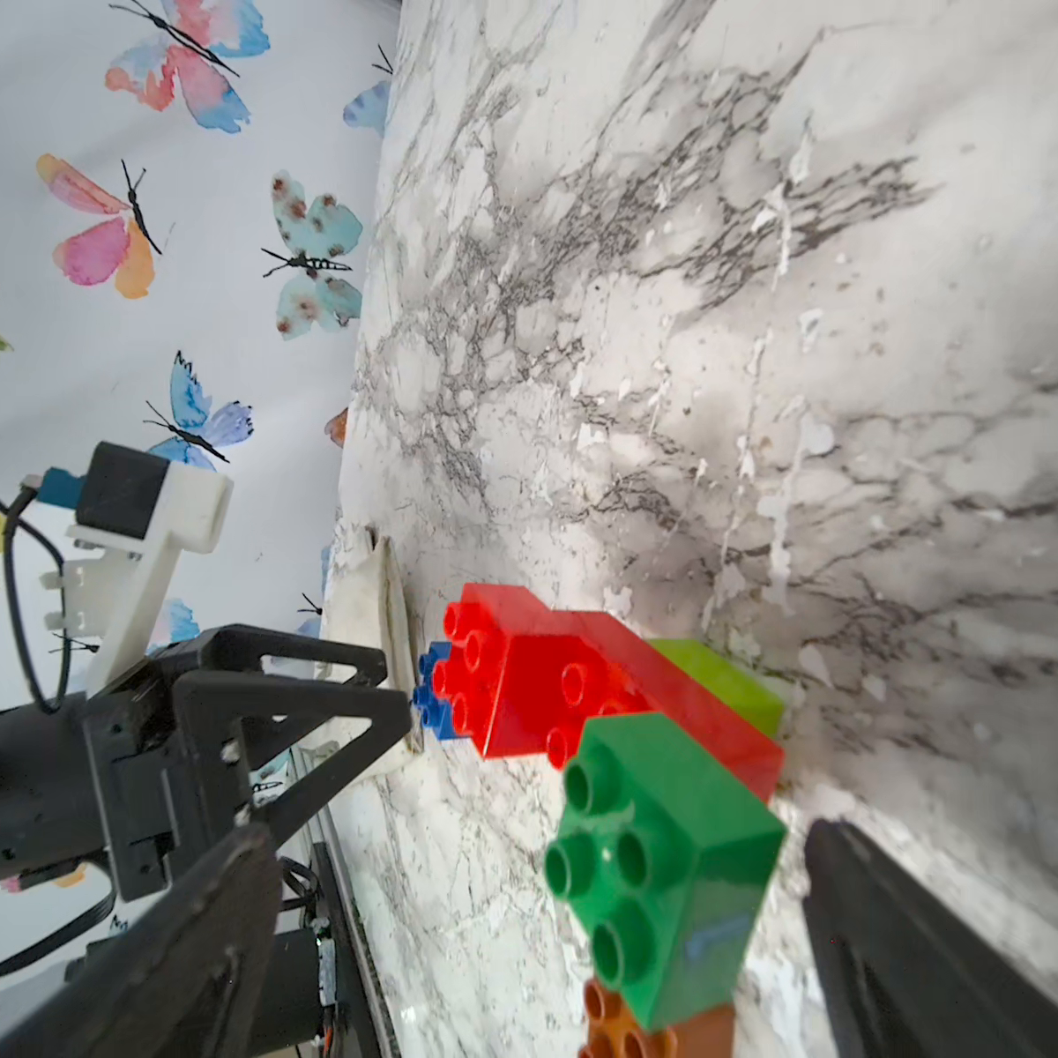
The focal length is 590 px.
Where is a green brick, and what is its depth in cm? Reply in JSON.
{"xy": [660, 857], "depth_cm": 8.5}
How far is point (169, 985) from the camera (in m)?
0.074
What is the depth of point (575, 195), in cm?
24.1
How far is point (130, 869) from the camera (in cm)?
17.7
